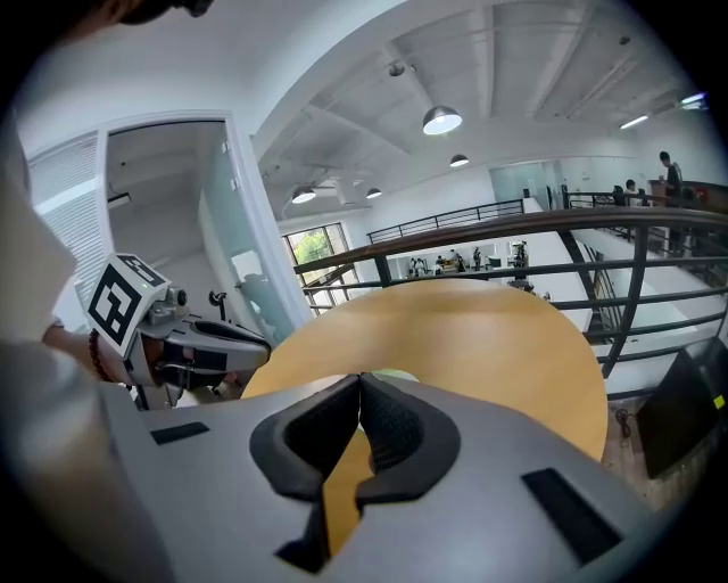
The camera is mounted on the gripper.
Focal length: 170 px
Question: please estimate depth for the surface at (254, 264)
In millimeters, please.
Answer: It's 1288 millimeters away.

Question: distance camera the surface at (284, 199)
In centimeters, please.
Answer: It's roughly 415.4 centimeters from the lens.

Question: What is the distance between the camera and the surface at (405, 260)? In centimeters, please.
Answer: The camera is 636.8 centimeters from the surface at (405, 260).

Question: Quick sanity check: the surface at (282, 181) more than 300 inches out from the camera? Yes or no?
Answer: No.

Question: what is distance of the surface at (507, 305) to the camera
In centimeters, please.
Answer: Estimated at 45.6 centimeters.

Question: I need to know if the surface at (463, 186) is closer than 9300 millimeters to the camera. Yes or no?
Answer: Yes.

